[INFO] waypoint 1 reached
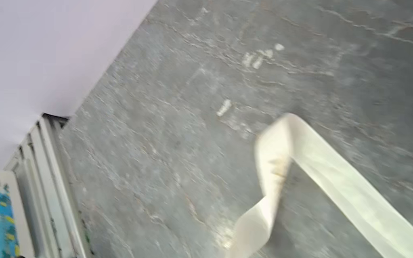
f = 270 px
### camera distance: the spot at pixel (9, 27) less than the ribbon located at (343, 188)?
no

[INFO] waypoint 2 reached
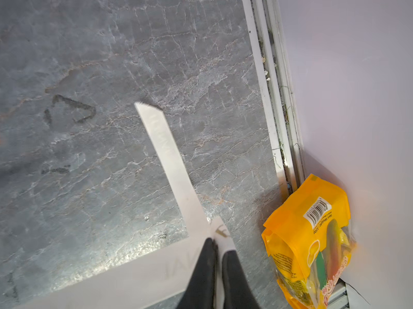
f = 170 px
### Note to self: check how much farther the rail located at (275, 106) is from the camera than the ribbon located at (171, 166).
3.8 centimeters

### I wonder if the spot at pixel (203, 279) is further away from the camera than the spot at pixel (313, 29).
no

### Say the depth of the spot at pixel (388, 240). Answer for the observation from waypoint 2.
22.0 centimeters

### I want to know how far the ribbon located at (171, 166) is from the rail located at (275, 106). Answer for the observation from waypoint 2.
18.1 centimeters

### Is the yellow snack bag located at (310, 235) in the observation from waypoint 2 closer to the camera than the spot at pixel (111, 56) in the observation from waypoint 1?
yes

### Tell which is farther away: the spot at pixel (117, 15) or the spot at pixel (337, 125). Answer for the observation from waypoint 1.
the spot at pixel (117, 15)

